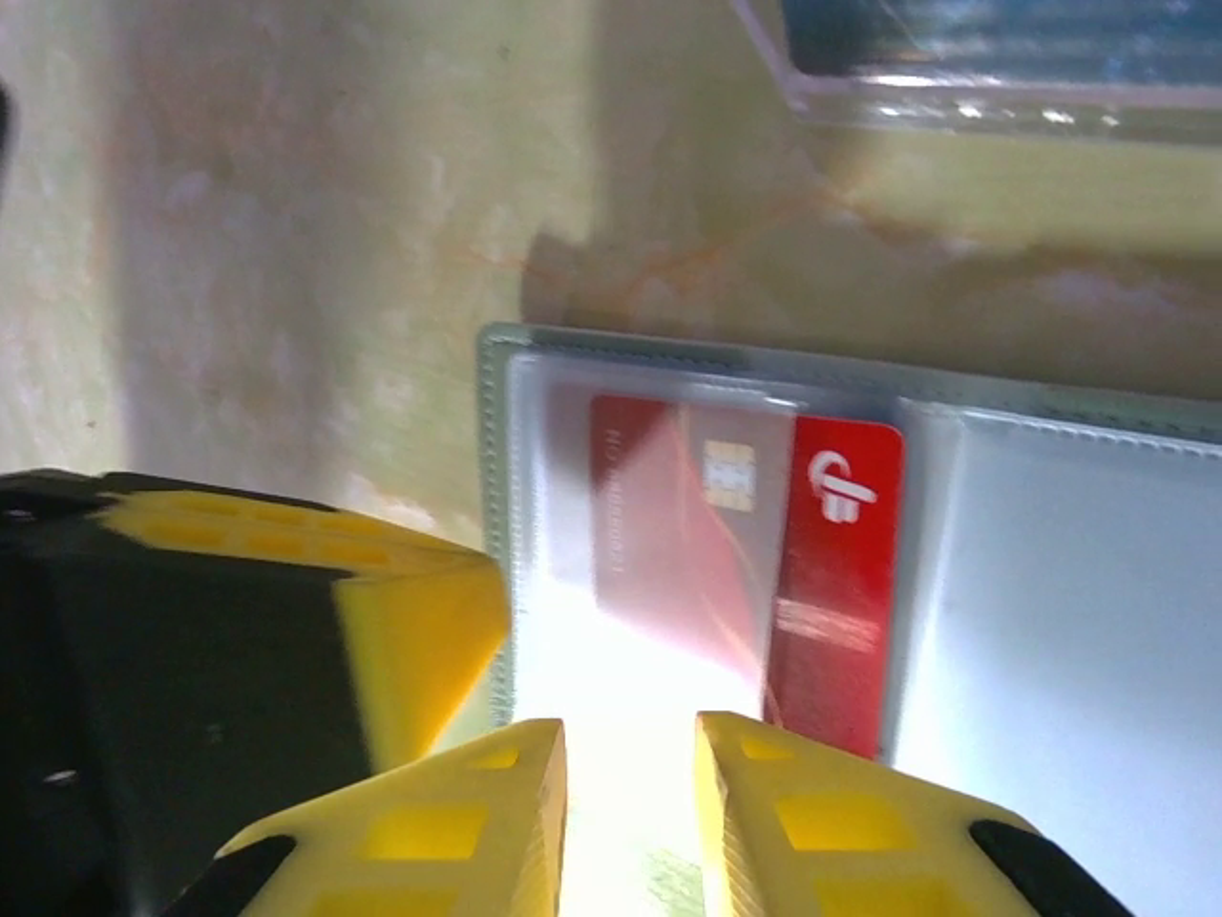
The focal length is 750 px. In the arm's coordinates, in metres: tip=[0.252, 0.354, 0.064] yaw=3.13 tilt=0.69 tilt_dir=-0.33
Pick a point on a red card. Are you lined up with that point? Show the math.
Red card: at (841, 574)
Going straight down, the gripper lands at: (779, 630)
Gap right in the image ≈ 0.010 m
Gap up in the image ≈ 0.013 m
Image right, in the arm's axes = (cos(yaw), sin(yaw)) = (cos(3.13), sin(3.13)) = (-1.000, 0.012)
Image up, in the arm's axes = (-sin(yaw), cos(yaw)) = (-0.012, -1.000)
Move = gap right * image right + gap up * image up = 0.010 * (-1.000, 0.012) + 0.013 * (-0.012, -1.000) = (-0.010, -0.013) m
Goal = tip + move = (0.252, 0.354) + (-0.010, -0.013) = (0.242, 0.341) m
Length of the move = sqrt((-0.010)^2 + (-0.013)^2) = 0.016 m
Lined up (within 0.02 m)? 0.016 < 0.02, so yes
